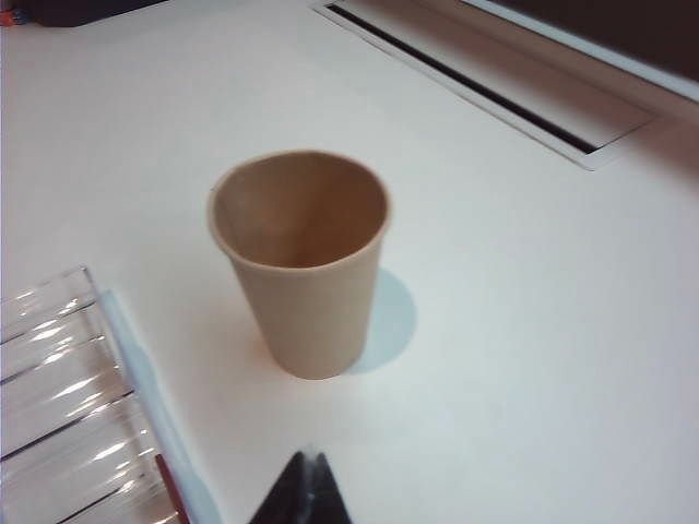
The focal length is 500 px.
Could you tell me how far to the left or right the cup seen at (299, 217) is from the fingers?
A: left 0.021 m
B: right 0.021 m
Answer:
A
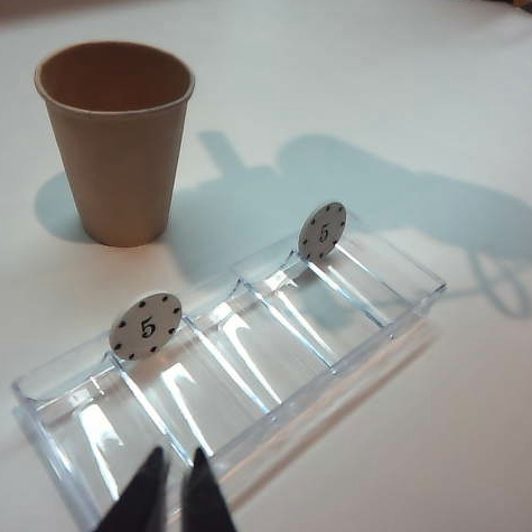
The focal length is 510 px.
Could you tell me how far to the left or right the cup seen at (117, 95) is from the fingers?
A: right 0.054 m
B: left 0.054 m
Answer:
B
